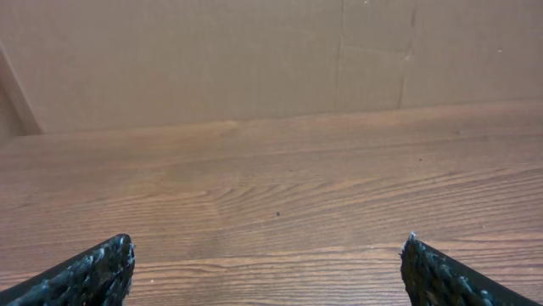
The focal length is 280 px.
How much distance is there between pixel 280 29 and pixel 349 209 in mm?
373

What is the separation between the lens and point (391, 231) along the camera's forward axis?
1.026 feet

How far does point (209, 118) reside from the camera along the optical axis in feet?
2.03

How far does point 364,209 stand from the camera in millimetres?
347

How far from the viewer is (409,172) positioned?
406 millimetres

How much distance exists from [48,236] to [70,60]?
1.244 ft

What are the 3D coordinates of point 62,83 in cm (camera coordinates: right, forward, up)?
(-43.8, 57.0, 14.5)

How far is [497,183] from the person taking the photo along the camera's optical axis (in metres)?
0.37

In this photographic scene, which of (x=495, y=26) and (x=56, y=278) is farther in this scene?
(x=495, y=26)

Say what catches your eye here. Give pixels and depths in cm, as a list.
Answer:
- brown cardboard wall [254,59]: 56.1 cm

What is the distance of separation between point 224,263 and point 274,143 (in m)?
0.26

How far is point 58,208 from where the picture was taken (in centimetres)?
38.7

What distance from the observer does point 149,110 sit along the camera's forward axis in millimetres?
604

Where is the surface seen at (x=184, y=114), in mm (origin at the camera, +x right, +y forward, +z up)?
(-195, 612, 86)

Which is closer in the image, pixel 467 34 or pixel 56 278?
pixel 56 278

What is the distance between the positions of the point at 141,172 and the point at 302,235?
293mm

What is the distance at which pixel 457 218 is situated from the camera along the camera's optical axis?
323mm

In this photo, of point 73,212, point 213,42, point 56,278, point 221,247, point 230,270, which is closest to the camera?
point 56,278
